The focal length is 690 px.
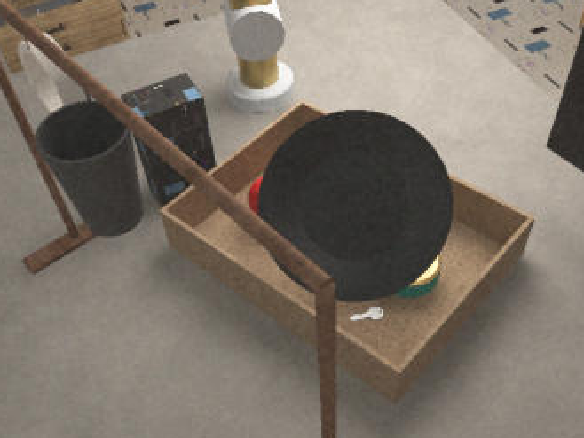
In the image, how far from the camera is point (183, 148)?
3.225ft

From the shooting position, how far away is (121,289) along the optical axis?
3.109ft

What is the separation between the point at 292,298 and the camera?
0.83 meters

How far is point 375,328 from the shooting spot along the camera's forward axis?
87.8 cm

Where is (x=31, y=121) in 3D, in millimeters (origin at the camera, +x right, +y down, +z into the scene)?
(-452, -167, 1209)

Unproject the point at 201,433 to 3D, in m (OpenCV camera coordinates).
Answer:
(-0.107, 0.254, 0.795)

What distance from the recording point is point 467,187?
942mm

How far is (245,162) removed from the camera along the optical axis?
1037mm

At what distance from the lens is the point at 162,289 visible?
94.4 cm

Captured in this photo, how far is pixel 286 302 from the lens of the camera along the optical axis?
84.1 cm

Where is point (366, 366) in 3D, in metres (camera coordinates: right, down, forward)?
(0.088, 0.174, 0.798)

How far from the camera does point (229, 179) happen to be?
1026 millimetres
